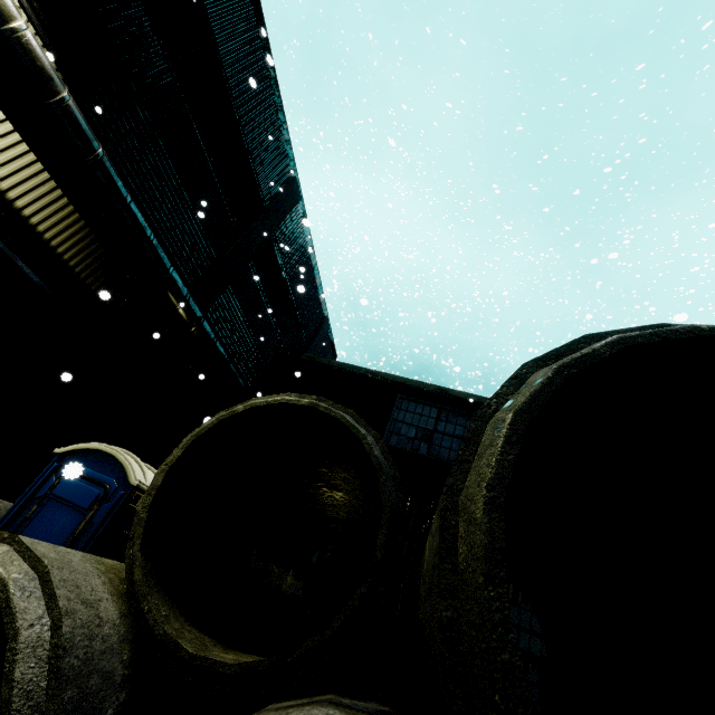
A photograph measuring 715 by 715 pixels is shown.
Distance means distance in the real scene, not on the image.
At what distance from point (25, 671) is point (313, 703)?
1.34 m

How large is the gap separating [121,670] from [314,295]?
17.8 meters

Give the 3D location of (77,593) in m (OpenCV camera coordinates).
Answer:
(-1.60, 1.35, 2.05)

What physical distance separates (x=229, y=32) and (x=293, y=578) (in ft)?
45.3

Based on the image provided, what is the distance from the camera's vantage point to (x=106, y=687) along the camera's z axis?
6.29 ft

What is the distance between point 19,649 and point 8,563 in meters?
0.50

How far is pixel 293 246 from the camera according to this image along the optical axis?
1589 centimetres

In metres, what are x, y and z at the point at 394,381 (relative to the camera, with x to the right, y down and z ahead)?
(1.03, 0.66, 9.87)

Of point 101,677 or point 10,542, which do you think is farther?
point 10,542

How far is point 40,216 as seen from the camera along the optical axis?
6.86 metres

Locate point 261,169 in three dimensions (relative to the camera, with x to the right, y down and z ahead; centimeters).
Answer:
(-339, -669, 1270)

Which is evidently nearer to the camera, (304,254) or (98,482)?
(98,482)

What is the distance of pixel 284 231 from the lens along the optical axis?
14953 mm

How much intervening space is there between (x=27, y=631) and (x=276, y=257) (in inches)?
568

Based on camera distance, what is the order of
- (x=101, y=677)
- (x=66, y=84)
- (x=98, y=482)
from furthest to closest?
(x=66, y=84)
(x=98, y=482)
(x=101, y=677)

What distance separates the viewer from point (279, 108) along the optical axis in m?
12.7

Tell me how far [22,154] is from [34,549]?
25.0 feet

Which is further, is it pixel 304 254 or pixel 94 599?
pixel 304 254

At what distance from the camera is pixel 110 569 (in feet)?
8.51

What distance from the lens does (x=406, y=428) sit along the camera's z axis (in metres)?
9.23

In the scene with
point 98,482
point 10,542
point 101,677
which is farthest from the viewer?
point 98,482

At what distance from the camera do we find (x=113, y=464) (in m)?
5.05

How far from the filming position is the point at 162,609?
7.83 feet
